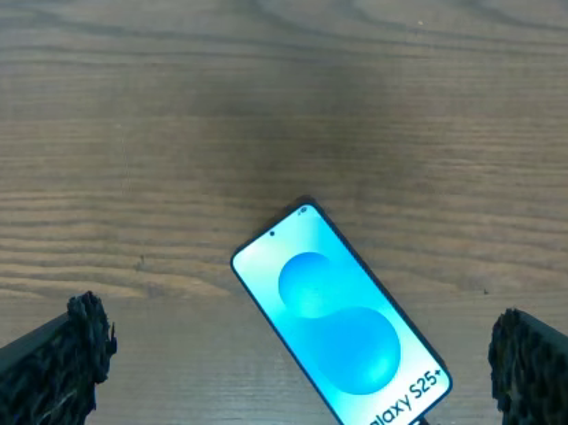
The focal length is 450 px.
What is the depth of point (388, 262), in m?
0.319
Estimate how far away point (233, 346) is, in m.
0.303
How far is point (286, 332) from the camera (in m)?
0.298
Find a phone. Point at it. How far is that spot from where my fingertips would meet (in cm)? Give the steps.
Where the fingertips would meet: at (295, 336), depth ≈ 9.5 cm
Phone: at (371, 363), depth ≈ 28.8 cm
Forward = object depth - fingertip depth = 28.8 - 9.5 = 19.3 cm
Right of the fingertips ≈ 4.7 cm
Down from the fingertips ≈ 8.6 cm
Straight-line distance = √(forward² + right² + down²) = √(19.3² + 4.7² + 8.6²) = 21.6 cm
